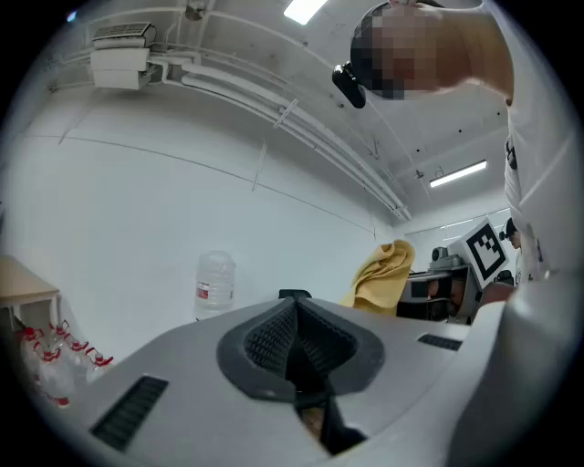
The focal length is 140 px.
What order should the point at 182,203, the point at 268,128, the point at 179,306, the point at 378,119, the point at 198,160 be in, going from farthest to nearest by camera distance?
the point at 378,119
the point at 268,128
the point at 198,160
the point at 182,203
the point at 179,306

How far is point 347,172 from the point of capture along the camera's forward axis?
188.6 cm

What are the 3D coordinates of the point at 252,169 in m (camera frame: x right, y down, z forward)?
(-0.436, -0.664, 1.349)

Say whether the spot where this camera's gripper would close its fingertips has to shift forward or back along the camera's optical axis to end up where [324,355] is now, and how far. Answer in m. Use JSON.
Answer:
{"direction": "back", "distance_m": 0.038}

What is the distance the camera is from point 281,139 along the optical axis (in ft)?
5.610

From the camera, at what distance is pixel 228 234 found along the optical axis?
1.085 meters

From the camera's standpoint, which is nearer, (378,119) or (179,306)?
(179,306)

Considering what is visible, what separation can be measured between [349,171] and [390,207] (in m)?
1.667

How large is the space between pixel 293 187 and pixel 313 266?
3.207 feet

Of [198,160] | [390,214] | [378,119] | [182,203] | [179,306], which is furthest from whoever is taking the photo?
[390,214]

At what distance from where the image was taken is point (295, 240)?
1472 millimetres

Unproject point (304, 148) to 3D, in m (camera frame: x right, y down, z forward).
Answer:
(0.168, -1.319, 1.967)

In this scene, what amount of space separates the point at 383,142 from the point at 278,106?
2416mm

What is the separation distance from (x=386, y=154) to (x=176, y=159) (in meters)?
3.717

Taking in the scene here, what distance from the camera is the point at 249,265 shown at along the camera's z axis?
1131 millimetres

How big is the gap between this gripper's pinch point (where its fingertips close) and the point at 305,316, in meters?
0.019

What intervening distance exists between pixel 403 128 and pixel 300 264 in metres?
3.161

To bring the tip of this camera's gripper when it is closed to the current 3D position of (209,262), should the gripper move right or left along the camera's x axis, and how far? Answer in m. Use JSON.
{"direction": "left", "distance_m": 0.517}

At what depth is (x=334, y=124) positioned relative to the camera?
6.515 ft

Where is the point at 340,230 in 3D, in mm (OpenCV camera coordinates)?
(712, -22, 2010)

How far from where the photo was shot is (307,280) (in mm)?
1446

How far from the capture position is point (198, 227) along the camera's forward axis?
0.955m

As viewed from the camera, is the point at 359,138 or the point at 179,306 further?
the point at 359,138

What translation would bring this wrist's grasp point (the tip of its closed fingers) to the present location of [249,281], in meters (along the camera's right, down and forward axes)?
(-0.382, 0.369, 0.990)

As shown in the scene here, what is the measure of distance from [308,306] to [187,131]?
175.1 cm

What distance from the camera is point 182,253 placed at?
0.846m
